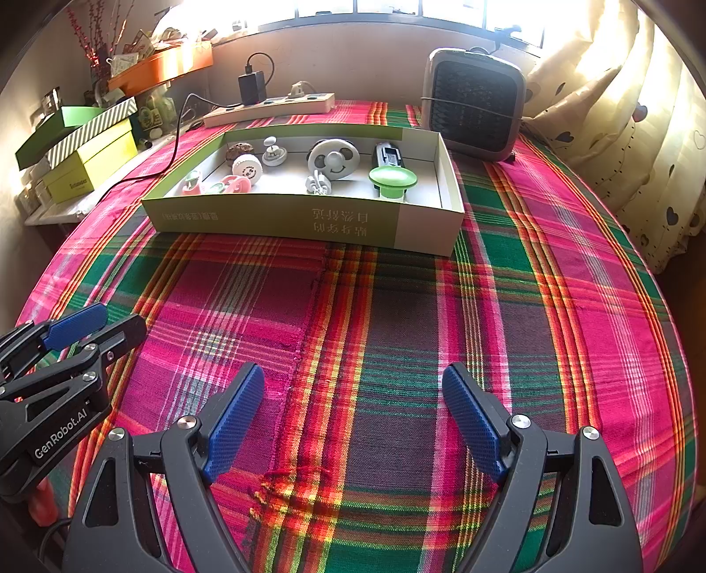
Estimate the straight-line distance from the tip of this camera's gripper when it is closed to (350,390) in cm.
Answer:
1.5

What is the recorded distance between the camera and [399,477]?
0.091m

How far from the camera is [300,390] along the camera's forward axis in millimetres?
115

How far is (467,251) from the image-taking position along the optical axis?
169 mm

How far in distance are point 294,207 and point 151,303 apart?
0.115 meters

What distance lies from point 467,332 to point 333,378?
0.238 feet

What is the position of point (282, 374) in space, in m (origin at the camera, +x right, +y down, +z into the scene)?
(-0.032, 0.037, 0.120)

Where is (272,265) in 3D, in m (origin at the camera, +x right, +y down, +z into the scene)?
(-0.048, -0.019, 0.162)

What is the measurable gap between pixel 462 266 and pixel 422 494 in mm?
131

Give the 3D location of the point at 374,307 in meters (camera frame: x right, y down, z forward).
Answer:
(0.013, 0.006, 0.143)

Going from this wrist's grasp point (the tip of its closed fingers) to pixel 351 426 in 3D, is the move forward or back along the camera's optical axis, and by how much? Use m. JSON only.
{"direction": "back", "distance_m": 0.024}

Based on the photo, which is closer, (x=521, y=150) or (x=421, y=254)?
(x=421, y=254)

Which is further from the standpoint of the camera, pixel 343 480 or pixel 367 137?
pixel 367 137

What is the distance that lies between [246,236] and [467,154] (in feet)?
0.854

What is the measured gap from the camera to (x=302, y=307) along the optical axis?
143 mm

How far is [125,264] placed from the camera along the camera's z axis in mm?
170

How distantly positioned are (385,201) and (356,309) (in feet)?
0.196

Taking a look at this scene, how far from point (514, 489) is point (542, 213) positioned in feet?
0.832

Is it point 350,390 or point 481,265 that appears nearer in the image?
point 350,390

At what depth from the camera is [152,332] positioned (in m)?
0.132

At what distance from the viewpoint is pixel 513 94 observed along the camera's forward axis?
0.188 m

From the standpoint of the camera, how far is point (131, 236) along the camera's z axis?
193mm

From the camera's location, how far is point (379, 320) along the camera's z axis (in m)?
0.138

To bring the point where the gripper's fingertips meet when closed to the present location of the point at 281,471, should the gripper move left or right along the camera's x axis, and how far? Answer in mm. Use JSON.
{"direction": "left", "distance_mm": 30}

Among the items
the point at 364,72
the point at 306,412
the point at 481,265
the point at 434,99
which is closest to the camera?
the point at 306,412

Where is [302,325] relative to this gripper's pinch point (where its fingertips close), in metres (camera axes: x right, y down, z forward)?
(-0.026, -0.021, 0.007)

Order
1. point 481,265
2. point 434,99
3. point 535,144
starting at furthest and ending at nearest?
point 535,144, point 434,99, point 481,265
